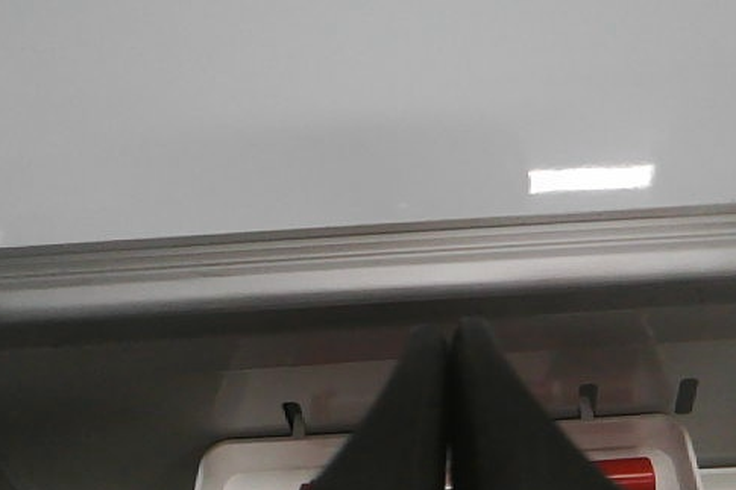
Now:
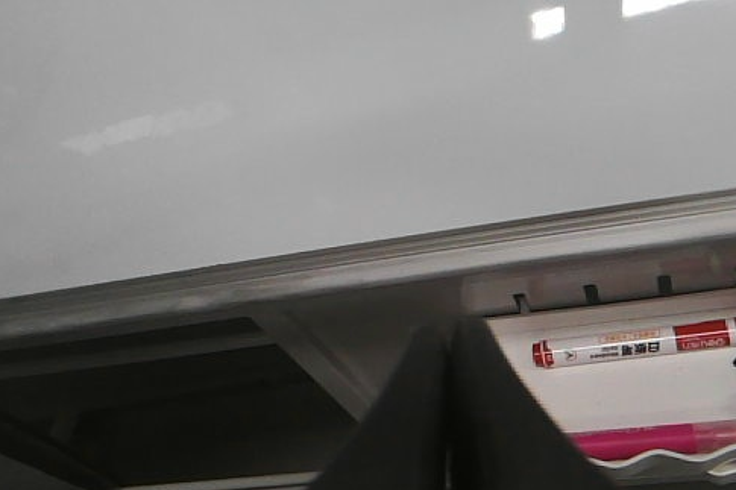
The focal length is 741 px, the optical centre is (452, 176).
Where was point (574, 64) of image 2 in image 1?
[383, 8]
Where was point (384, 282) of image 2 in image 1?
[40, 316]
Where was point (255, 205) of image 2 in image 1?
out of view
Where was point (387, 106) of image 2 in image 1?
[99, 35]
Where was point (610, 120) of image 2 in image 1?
[425, 95]
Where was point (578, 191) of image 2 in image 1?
[369, 197]
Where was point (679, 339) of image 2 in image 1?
hidden
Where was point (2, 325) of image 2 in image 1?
out of view
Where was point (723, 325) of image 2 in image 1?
hidden
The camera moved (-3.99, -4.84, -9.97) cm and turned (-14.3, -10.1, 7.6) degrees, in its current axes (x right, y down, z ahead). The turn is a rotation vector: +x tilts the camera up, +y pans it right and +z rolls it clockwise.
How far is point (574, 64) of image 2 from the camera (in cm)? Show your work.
Same point in image 1: (383, 8)
Lens distortion: small
Corrected for the turn = (383, 8) rotated by (14.3, 10.1, -7.6) degrees = (477, -199)
Shift in y = -199 - 64 = -263 px
Pixels from centre = -199 - 176 = -375 px
Depth = (focal length × move down - pixels from centre × move ahead) / shift = (741 × (-4.84) - (-375) × (-9.97)) / (-263) = (-3586.44 - 3738.75) / (-263) = -7325.19 / (-263) = 27.9 cm
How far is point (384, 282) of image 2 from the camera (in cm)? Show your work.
Same point in image 1: (40, 316)
Lens distortion: small
Corrected for the turn = (40, 316) rotated by (14.3, 10.1, -7.6) degrees = (212, 166)
Shift in x = 212 - 384 = -172 px
Pixels from centre = 212 - 452 = -240 px
Depth = (focal length × move right - pixels from centre × move ahead) / shift = (741 × (-3.99) - (-240) × (-9.97)) / (-172) = (-2956.59 - 2392.8) / (-172) = -5349.39 / (-172) = 31.1 cm
